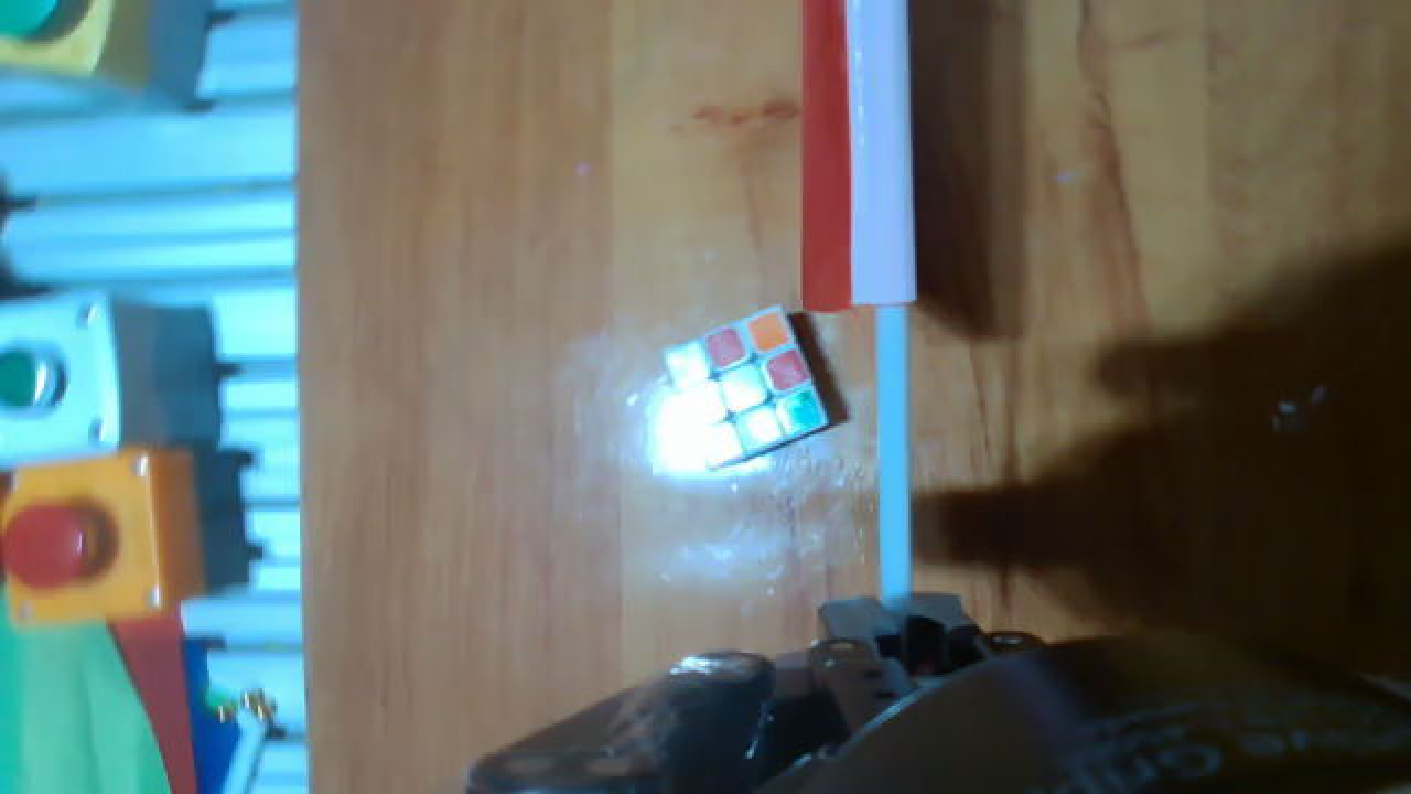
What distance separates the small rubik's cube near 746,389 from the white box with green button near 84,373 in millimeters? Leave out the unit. 315
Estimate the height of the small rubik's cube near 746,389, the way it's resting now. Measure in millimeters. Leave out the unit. 51
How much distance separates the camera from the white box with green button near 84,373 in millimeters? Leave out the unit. 473
